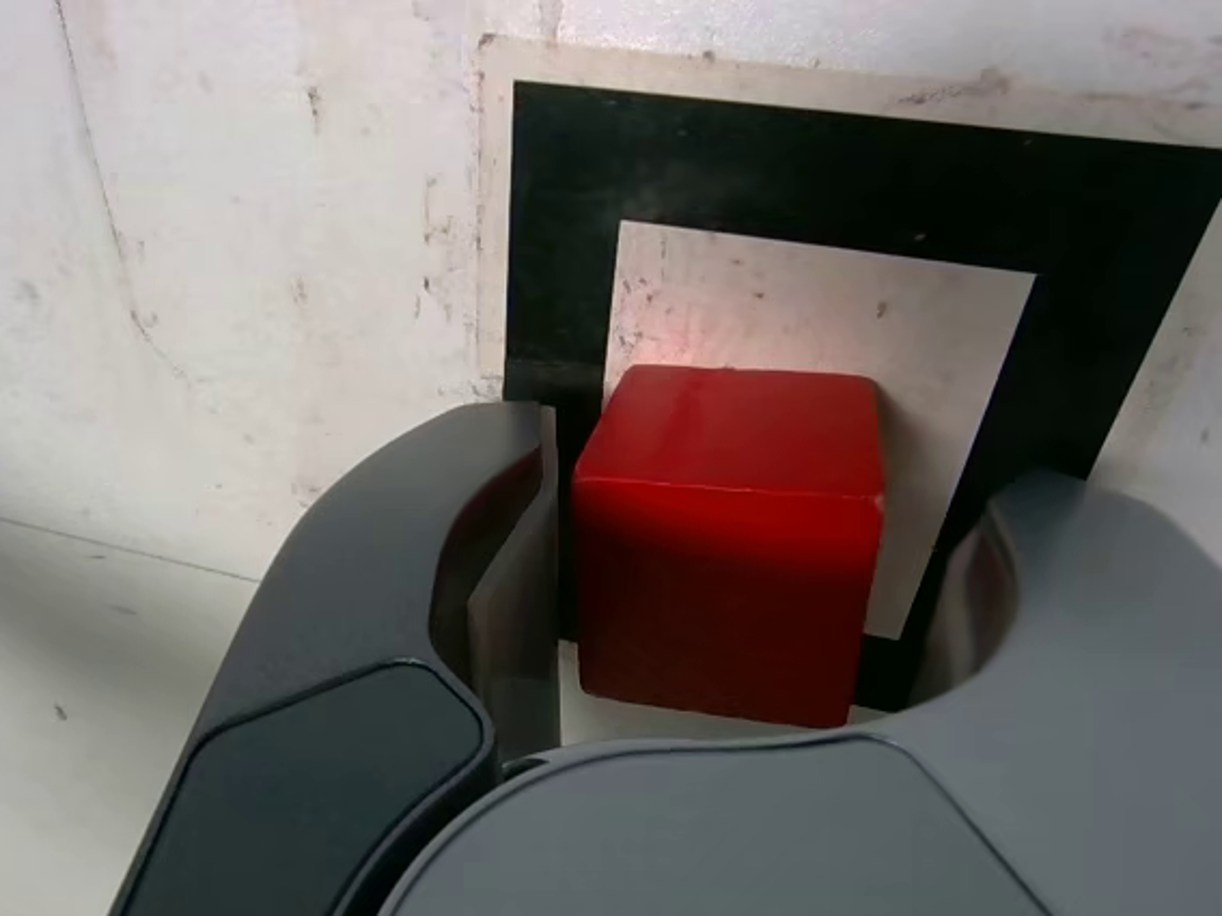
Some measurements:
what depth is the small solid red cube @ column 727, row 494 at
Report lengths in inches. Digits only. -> 4.3
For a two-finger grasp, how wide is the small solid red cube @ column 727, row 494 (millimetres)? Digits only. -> 39
